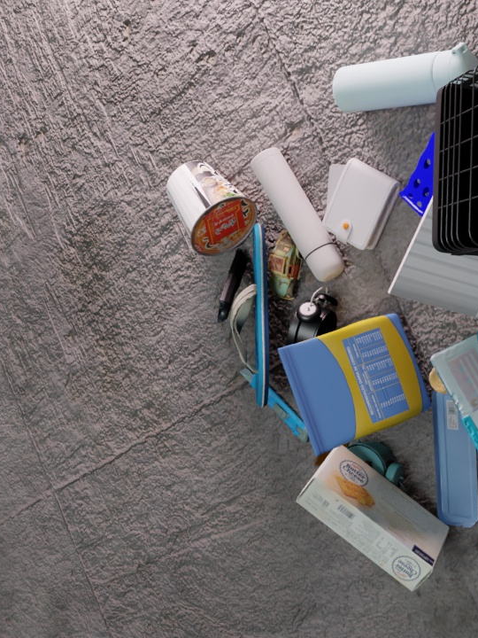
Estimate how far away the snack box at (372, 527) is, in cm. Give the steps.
Opposite edges: (316, 469), (436, 563)
Actual size across the line of sight ≈ 21.8 cm
Apparent size = √((436 − 316)² + (563 − 469)²) = 152 px
Focal length ≈ 810 px
Depth = focal length × actual size / apparent size = 810 × 21.8 / 152 = 116.2 cm
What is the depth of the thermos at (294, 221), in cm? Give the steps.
Opposite edges: (261, 151), (336, 278)
Actual size across the line of sight ≈ 22.9 cm
Apparent size = √((336 − 261)² + (278 − 151)²) = 147 px
Depth = focal length × actual size / apparent size = 810 × 22.9 / 147 = 126.2 cm
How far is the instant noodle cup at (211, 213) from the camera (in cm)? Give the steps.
Opposite edges: (194, 160), (232, 249)
Actual size across the line of sight ≈ 15.8 cm
Apparent size = √((232 − 194)² + (249 − 160)²) = 97 px
Depth = focal length × actual size / apparent size = 810 × 15.8 / 97 = 131.9 cm
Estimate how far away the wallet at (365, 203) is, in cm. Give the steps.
Opposite edges: (371, 166), (338, 240)
Actual size across the line of sight ≈ 12.1 cm
Apparent size = √((371 − 338)² + (240 − 166)²) = 81 px
Depth = focal length × actual size / apparent size = 810 × 12.1 / 81 = 121.0 cm
